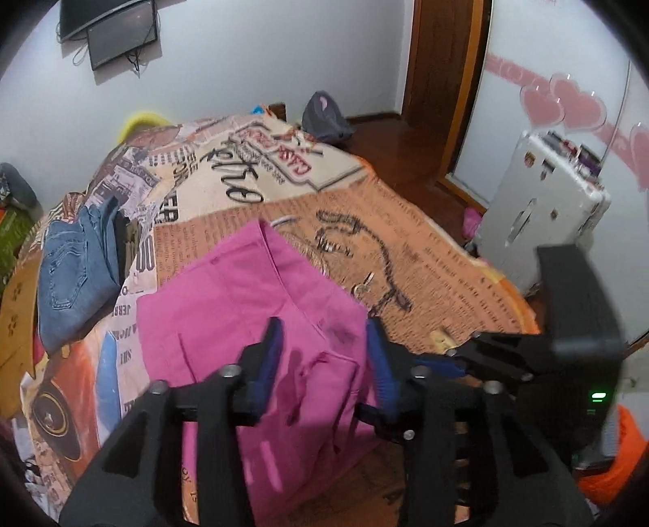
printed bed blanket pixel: (426, 251)
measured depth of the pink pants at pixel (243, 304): 20.7 cm
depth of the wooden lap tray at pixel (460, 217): not in this picture
